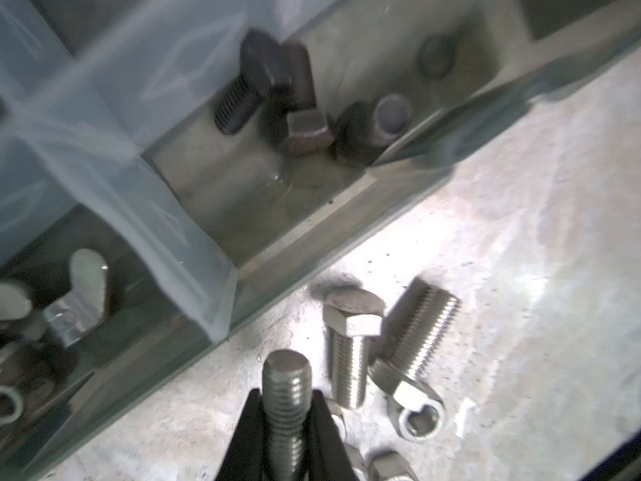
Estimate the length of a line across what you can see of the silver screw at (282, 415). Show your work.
Real size: about 1.2 cm
Opposite edges: (265, 415), (306, 415)
Apparent size = 306 - 265 = 41 px
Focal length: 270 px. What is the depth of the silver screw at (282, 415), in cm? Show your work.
Depth = focal length * real size / apparent size = 270 * 1.2 / 41 = 7.9 cm
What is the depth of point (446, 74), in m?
0.11
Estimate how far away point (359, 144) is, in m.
0.09
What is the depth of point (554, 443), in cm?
15.2
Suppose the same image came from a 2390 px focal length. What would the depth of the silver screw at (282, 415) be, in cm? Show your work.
Depth = focal length * real size / apparent size = 2390 * 1.2 / 41 = 70.0 cm
